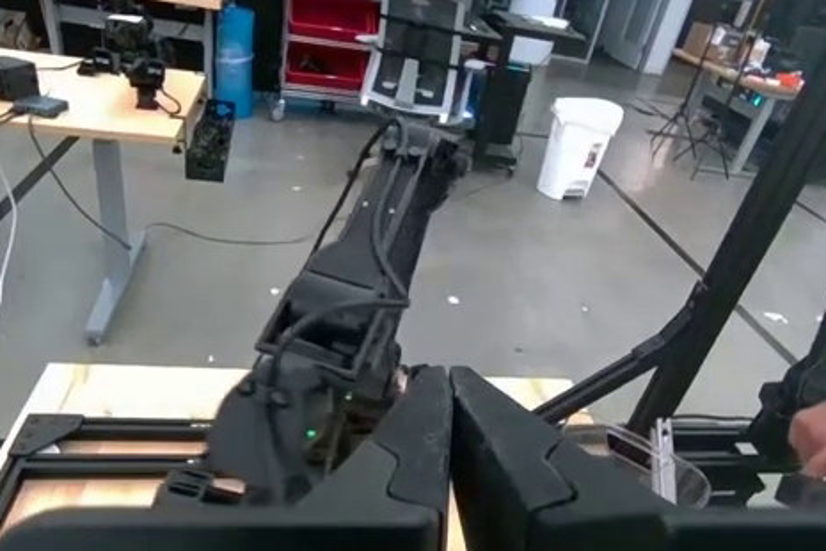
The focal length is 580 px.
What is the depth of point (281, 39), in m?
4.057
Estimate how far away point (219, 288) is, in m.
2.402
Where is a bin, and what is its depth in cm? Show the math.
Pixel: (585, 116)
Endpoints: (571, 195), (590, 97)
Apparent size = √((590 - 571)² + (195 - 97)²) = 100 px
Actual size ≈ 62.8 cm
Depth = focal length × actual size / apparent size = 580 × 62.8 / 100 = 364.2 cm
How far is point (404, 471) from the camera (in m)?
0.066
